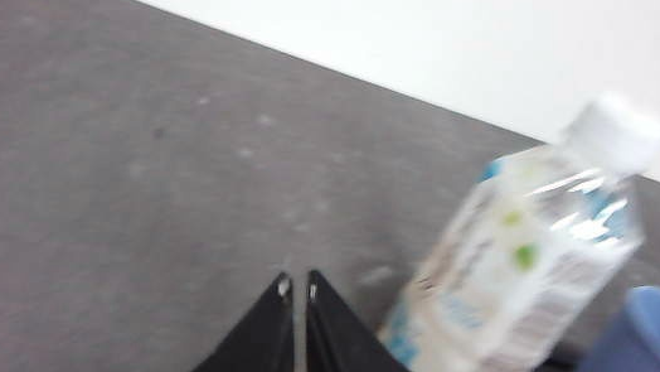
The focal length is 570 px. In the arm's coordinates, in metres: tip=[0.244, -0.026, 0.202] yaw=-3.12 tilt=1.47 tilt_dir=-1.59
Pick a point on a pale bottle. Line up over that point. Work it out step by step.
Pale bottle: at (524, 257)
Going straight down, the gripper lands: below the picture
Offset right in the picture ≈ 0.102 m
Offset up in the picture ≈ 0.087 m
Picture right, in the arm's axes = (cos(yaw), sin(yaw)) = (cos(-3.12), sin(-3.12)) = (-1.000, -0.022)
Picture up, in the arm's axes = (-sin(yaw), cos(yaw)) = (0.022, -1.000)
Move = offset right × picture right + offset up × picture up = 0.102 × (-1.000, -0.022) + 0.087 × (0.022, -1.000) = (-0.100, -0.089) m
New position = tip + move = (0.244, -0.026) + (-0.100, -0.089) = (0.144, -0.115) m
Distance to move = √((-0.100)² + (-0.089)²) = 0.134 m
Lined up to begin with (within 0.02 m)? 0.134 ≥ 0.02, so no
